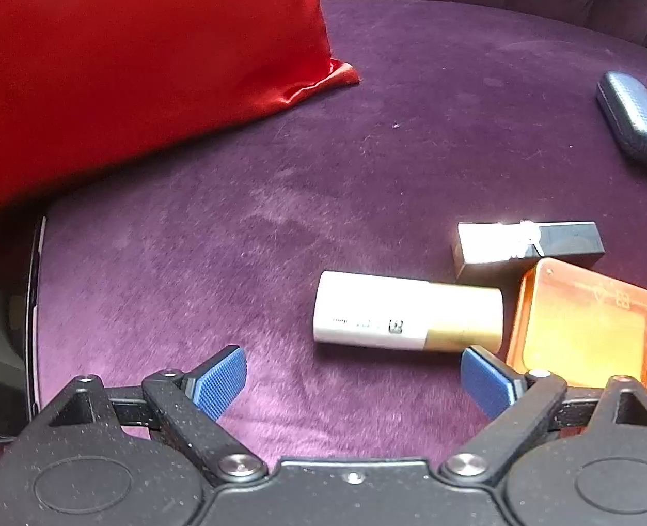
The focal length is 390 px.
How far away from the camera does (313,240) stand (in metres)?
0.193

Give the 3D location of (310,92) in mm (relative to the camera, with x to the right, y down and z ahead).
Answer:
(-10, -112, 238)

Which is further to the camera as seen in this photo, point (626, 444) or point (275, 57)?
point (275, 57)

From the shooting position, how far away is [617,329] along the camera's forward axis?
0.134 m

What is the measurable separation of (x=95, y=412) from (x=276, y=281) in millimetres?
114

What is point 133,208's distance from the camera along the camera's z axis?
0.704 feet

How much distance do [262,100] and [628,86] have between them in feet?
0.873

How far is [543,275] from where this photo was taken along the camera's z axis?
0.489 feet

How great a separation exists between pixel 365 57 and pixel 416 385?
0.754 ft

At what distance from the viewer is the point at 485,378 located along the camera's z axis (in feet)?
0.355

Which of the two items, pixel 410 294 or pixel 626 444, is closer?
pixel 626 444

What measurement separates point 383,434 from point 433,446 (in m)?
0.022

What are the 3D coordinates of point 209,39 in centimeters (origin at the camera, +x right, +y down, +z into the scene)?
(-6.9, -12.9, 19.2)

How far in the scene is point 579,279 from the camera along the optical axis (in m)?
0.146

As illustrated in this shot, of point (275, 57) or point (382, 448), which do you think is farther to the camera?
point (275, 57)

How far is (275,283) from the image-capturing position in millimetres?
185

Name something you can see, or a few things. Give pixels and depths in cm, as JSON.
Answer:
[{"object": "white-and-gold cylindrical tube", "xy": [406, 320], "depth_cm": 15.2}, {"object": "purple velvet seat", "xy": [404, 142], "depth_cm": 21.6}, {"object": "translucent orange plastic box", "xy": [592, 328], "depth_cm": 13.7}, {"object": "black-and-gold rectangular case", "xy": [527, 243], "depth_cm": 15.9}]

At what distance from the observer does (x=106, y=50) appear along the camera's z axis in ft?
0.550
